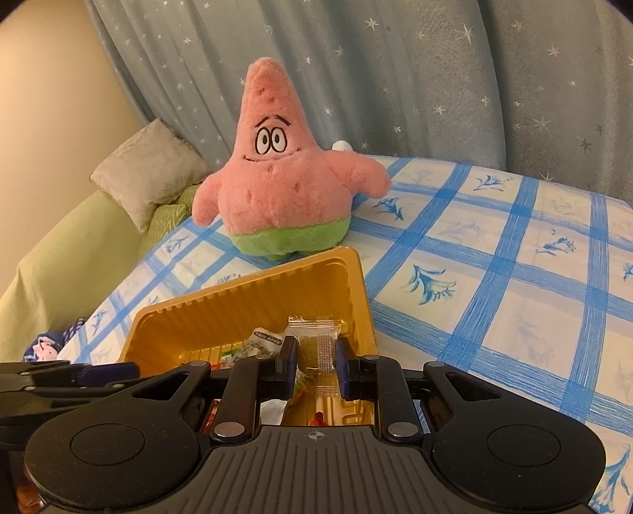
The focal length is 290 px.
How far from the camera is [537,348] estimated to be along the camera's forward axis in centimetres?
19.5

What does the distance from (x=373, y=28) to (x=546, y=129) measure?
382mm

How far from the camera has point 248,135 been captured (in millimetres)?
312

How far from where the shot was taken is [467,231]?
0.321 m

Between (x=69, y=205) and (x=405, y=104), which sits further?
(x=69, y=205)

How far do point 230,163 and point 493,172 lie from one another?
1.274 ft

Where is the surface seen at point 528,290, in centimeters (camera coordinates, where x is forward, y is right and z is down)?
(23.5, 20.9, 1.7)

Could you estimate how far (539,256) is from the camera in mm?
256

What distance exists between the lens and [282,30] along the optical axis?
1.602 feet

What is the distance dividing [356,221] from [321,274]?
0.554 feet

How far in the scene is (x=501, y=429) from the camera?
5.1cm

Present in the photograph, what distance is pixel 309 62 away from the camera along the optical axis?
50.6 centimetres

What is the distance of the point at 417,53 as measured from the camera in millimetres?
342

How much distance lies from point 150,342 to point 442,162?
52.1 centimetres

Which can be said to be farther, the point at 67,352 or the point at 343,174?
the point at 67,352

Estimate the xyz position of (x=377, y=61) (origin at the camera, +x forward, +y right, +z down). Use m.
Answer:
(0.488, 0.127, -0.439)

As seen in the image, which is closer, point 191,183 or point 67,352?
point 67,352

